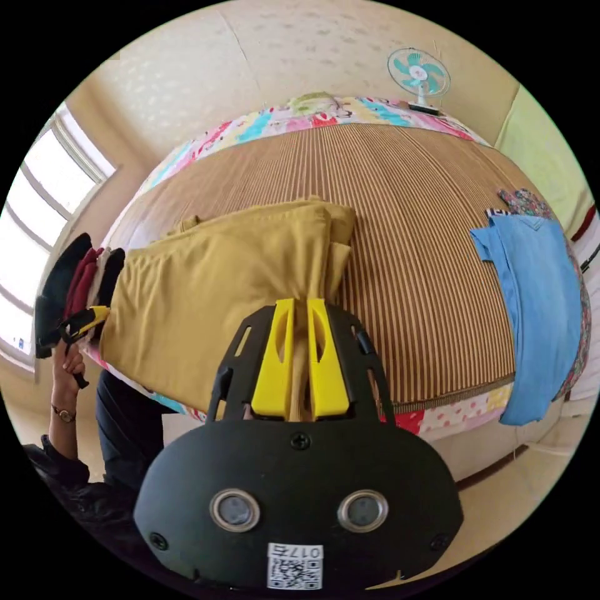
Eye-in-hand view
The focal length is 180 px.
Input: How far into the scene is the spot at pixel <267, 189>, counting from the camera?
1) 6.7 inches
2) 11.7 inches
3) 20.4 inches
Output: 2) 11.7 inches
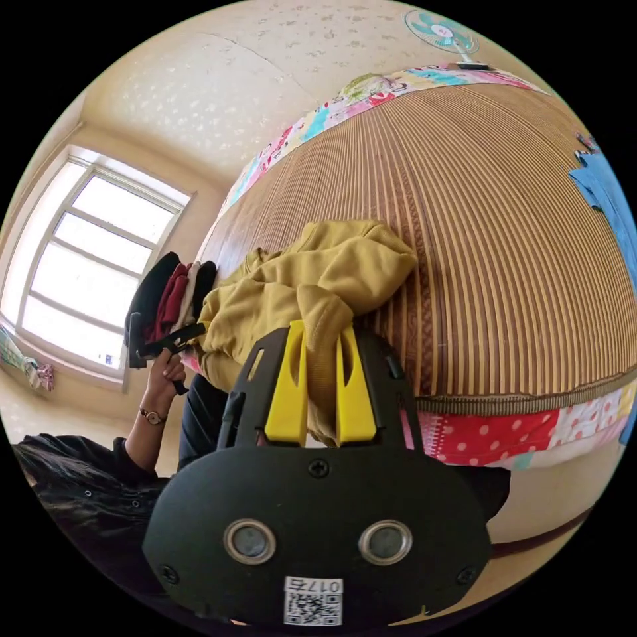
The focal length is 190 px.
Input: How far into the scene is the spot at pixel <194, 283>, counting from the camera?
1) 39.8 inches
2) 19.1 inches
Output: 2) 19.1 inches
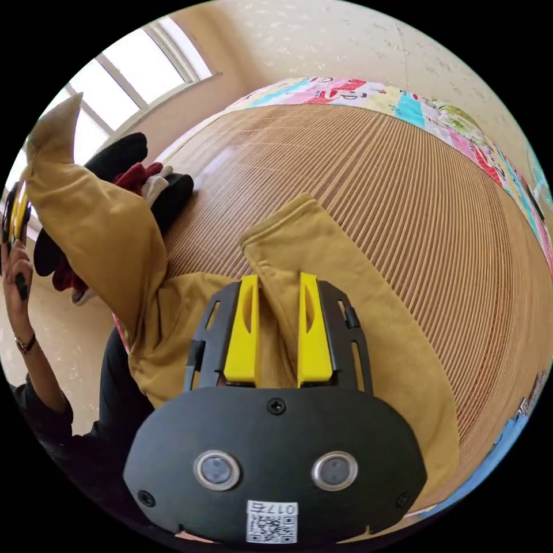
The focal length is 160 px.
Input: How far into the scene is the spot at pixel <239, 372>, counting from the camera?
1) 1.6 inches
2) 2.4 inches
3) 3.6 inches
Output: 2) 2.4 inches
